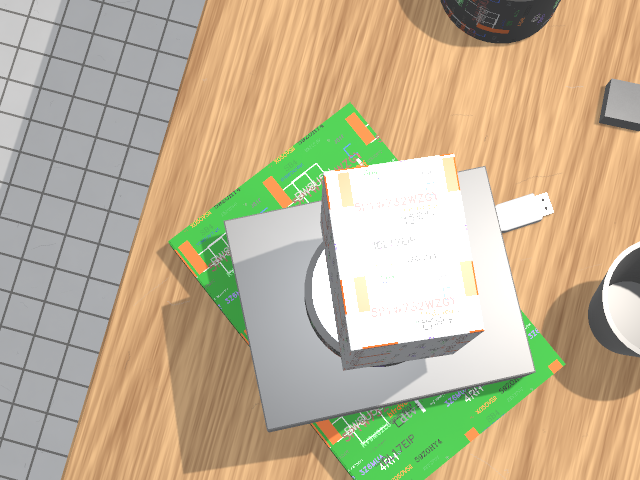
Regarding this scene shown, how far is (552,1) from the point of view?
2.610 feet

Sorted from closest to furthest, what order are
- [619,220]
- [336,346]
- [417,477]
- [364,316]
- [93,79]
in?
1. [364,316]
2. [336,346]
3. [417,477]
4. [619,220]
5. [93,79]

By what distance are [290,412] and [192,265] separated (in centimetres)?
11.9

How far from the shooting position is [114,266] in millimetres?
1627

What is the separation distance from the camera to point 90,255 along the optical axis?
1629 millimetres

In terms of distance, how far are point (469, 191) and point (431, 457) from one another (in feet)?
0.540

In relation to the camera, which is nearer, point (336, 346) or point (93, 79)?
point (336, 346)

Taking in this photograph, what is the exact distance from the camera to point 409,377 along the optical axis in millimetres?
755

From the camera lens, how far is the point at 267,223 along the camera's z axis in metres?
0.770

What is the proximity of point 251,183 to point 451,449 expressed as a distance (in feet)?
0.682

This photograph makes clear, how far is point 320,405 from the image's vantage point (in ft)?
2.466

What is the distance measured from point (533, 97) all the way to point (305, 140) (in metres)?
0.157

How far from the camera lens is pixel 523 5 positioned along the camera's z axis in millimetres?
782

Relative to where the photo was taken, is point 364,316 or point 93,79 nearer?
point 364,316

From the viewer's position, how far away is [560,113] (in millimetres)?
851

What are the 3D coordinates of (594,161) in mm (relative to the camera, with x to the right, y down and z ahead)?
(181, -52, 845)

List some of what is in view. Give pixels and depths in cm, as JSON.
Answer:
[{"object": "box", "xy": [399, 261], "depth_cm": 59.9}]

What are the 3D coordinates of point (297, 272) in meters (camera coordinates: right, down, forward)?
(-0.013, 0.019, 0.765)
